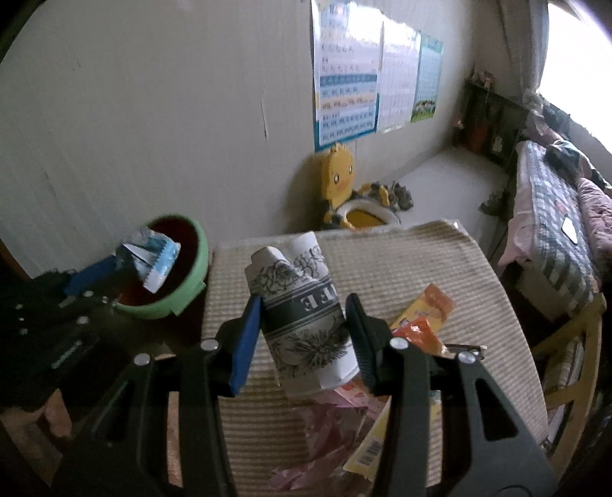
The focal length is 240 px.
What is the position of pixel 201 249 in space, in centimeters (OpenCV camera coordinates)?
(-18.1, 1.6, 38.9)

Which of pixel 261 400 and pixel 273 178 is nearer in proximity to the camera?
pixel 261 400

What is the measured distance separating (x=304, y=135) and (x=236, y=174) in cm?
26.6

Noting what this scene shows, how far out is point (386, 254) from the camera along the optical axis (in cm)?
40.7

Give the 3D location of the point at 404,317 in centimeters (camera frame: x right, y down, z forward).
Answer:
(13.5, 10.5, 28.4)

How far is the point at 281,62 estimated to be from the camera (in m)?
0.516

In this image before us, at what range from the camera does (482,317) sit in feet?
0.980

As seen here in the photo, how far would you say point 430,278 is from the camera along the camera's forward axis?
365mm

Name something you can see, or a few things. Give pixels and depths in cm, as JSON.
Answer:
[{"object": "dark shelf", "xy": [489, 122], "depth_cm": 155.2}, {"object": "pale wall", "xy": [152, 114], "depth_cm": 39.1}]

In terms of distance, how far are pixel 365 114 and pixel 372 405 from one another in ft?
3.255

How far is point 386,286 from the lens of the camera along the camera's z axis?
1.179 feet

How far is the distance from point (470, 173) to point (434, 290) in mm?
1764

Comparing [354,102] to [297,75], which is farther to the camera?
[354,102]

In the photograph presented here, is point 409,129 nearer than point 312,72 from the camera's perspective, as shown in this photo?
No

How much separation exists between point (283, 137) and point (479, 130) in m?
2.175

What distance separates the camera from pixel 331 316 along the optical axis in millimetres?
113

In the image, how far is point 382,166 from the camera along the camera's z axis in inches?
46.67

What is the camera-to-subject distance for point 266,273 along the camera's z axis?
4.81 inches
